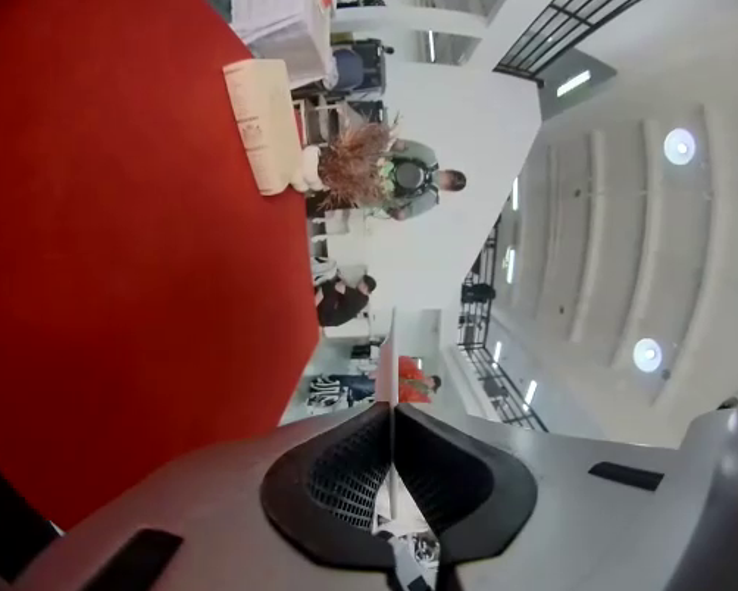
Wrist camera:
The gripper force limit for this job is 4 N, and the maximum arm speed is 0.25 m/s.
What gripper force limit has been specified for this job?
The specified gripper force limit is 4 N.
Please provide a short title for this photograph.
Gripper above a red surface indoors
Is the camera closer to the spot at <334, 382> than to the dried plant seen at <350, 165>?
Nope
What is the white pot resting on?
The white pot is resting on the red surface.
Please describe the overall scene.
The image is rotated sideways and shows a large, bright indoor space with white walls, ceiling lights and dark railings on an upper level. A broad red surface fills one side of the view, with a potted plant and a pale package near its edge and several people beyond it. Parts of a grey and black gripper are visible in the foreground.
